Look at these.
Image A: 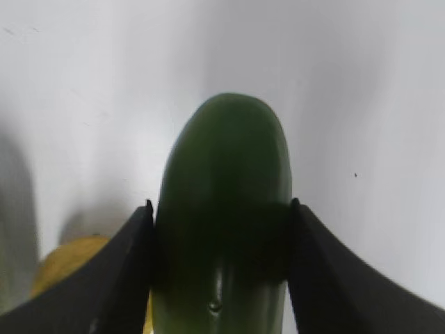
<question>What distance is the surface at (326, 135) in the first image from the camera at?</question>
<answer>Close to 22.2 centimetres.</answer>
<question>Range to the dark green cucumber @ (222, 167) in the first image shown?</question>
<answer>Around 9.6 centimetres.</answer>
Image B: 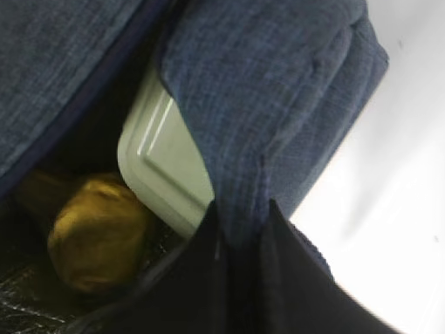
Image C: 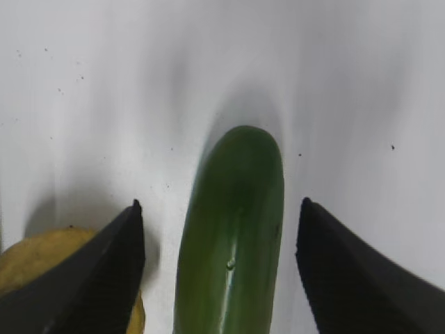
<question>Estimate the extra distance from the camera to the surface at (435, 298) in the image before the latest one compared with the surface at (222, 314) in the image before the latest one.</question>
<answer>Roughly 21.6 centimetres farther from the camera.</answer>
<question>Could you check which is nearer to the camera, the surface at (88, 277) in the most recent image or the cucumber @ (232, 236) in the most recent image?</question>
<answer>Pretty sure it's the surface at (88, 277) in the most recent image.</answer>
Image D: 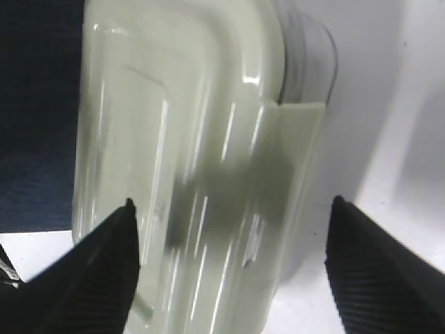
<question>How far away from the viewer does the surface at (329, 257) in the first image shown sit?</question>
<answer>Approximately 8.3 centimetres.</answer>
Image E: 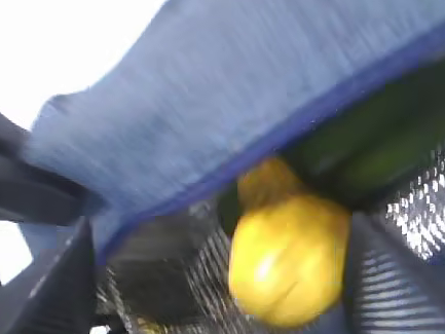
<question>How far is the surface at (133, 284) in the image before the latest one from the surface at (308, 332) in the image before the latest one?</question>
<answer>I'd say 9.6 centimetres.</answer>
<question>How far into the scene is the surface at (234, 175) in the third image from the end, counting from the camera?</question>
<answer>Close to 14.1 centimetres.</answer>
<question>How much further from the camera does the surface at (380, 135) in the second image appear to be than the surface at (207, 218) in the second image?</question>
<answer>Something like 18.5 centimetres.</answer>
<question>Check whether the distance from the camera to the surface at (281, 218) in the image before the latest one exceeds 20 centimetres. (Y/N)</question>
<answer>N.</answer>
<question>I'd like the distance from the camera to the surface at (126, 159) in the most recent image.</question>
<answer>Roughly 15.4 centimetres from the viewpoint.</answer>
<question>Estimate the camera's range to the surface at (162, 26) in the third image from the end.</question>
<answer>Close to 16.1 centimetres.</answer>
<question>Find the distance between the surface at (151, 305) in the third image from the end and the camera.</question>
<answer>Its depth is about 19.1 centimetres.</answer>
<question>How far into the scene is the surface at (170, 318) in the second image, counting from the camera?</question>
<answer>6.9 centimetres.</answer>
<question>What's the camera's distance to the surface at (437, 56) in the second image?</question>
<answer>Close to 27.6 centimetres.</answer>
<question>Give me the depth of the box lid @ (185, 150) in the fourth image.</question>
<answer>12.3 centimetres, roughly.</answer>
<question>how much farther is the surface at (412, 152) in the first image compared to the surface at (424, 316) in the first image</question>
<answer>Close to 16.2 centimetres.</answer>
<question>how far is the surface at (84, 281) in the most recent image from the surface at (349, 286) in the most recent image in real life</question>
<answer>I'd say 5.9 centimetres.</answer>
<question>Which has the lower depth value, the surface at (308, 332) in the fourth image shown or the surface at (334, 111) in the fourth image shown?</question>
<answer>I'd say the surface at (334, 111) in the fourth image shown.</answer>
